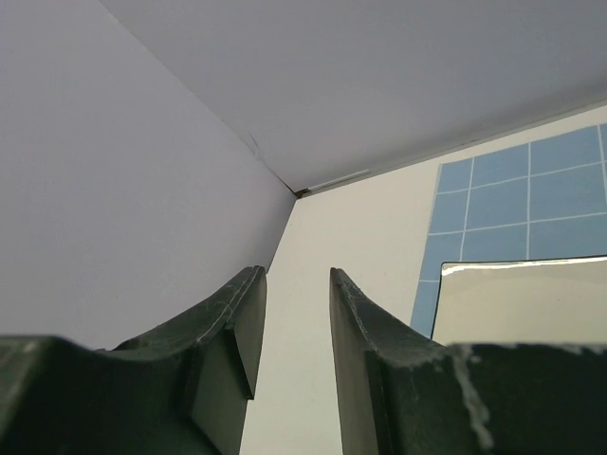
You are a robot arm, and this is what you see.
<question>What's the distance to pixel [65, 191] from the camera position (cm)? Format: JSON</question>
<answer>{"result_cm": 55.1}</answer>
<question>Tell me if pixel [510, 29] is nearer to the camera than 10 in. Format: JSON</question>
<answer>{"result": false}</answer>
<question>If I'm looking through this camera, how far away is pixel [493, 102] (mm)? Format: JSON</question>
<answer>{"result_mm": 601}</answer>
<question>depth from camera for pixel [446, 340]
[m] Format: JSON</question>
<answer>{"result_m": 0.447}</answer>
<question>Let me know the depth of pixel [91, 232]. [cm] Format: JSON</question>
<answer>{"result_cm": 56.8}</answer>
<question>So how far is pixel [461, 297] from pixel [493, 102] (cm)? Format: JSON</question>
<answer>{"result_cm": 34.0}</answer>
